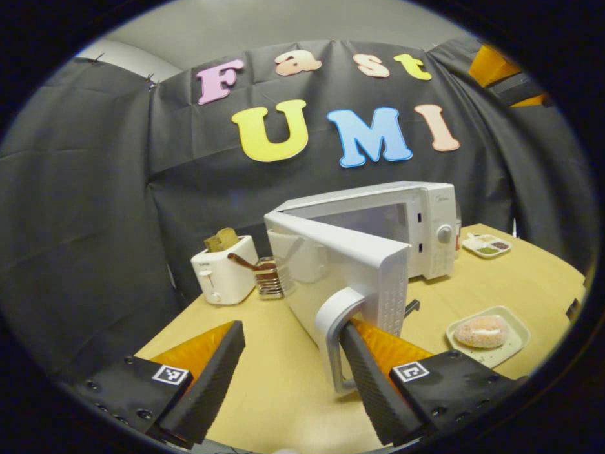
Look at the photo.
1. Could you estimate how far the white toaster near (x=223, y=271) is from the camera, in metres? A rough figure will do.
0.50
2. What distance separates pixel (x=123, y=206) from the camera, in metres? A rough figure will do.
0.63
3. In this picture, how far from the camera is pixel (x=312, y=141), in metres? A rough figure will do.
0.84
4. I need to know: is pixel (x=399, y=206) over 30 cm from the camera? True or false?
true
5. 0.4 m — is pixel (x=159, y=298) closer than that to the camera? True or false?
false
